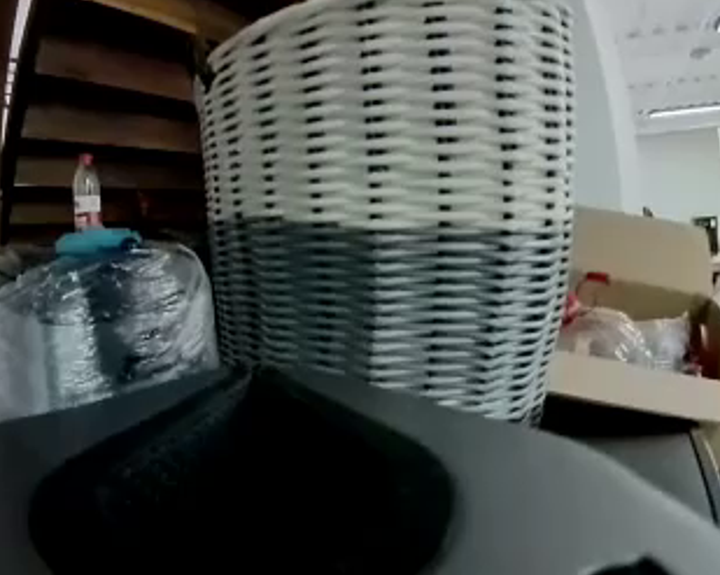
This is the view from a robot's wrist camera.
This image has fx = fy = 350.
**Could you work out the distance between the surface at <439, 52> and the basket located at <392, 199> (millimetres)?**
86 mm

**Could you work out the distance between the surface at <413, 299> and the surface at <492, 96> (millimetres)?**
125 mm

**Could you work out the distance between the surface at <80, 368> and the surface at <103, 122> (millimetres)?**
1056 mm

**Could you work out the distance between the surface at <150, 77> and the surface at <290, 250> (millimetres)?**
1228 mm

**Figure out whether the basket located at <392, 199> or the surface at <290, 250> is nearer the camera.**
The basket located at <392, 199>

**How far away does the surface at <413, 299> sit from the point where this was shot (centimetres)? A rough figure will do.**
23 cm

